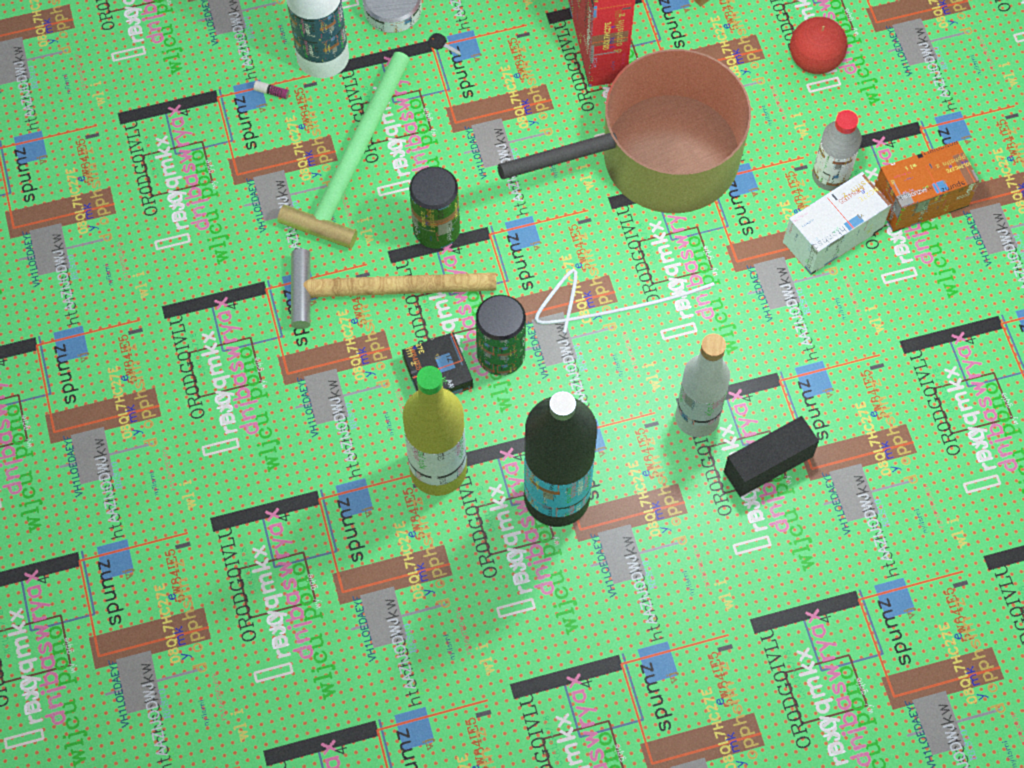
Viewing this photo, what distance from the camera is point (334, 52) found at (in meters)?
2.802

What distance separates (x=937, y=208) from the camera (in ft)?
8.960

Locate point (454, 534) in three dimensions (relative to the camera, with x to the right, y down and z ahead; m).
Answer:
(-0.075, 0.197, 2.573)

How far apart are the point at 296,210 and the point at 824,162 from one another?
2.407ft

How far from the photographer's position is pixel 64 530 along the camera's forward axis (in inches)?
101.36

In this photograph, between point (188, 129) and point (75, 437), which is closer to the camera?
point (75, 437)

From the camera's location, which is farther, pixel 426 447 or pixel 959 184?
pixel 959 184

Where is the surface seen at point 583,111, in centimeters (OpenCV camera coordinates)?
(10.3, -39.1, 282.8)

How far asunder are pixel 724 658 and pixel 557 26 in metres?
0.973

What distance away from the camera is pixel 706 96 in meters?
2.811

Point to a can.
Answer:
(435,207)

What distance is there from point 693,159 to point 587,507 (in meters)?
0.548

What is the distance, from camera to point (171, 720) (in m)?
2.474

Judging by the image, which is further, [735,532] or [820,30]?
[820,30]

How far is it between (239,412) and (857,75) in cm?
101.4

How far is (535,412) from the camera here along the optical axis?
2369mm

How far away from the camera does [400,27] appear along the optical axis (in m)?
2.867

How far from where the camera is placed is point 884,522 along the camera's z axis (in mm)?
2579
